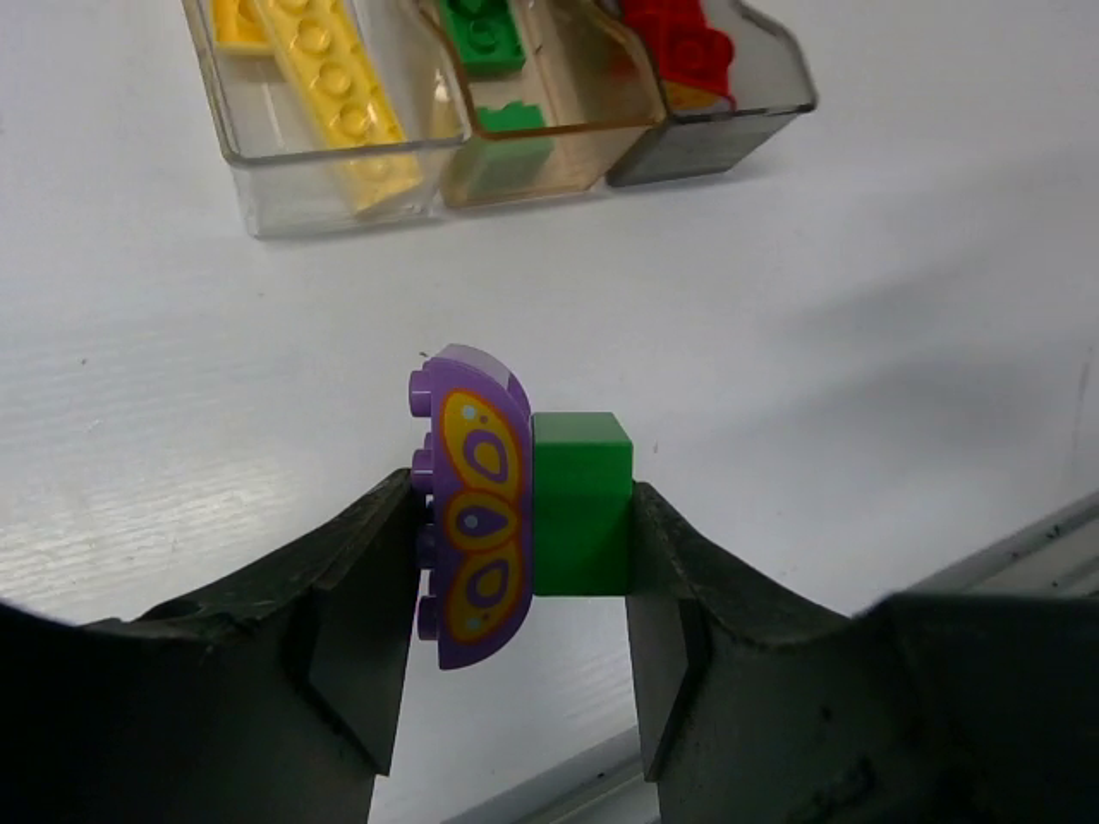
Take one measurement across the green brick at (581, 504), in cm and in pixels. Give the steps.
Actual span ~ 1.8 cm
Opposite edges: (534, 504), (629, 504)
Span in pixels = 629 - 534 = 95 px
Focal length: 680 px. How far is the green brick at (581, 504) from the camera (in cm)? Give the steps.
Distance from the camera = focal length * actual span / span in pixels = 680 * 1.8 / 95 = 12.9 cm
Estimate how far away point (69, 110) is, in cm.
24.5
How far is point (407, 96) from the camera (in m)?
0.289
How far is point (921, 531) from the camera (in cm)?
35.6
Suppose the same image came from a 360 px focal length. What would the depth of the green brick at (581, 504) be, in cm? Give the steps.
Distance from the camera = focal length * actual span / span in pixels = 360 * 1.8 / 95 = 6.8 cm
